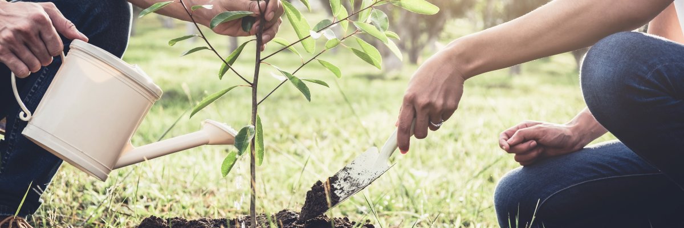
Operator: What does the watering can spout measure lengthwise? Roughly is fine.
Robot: 0.2 metres
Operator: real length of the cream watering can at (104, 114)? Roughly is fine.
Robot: 0.4 metres
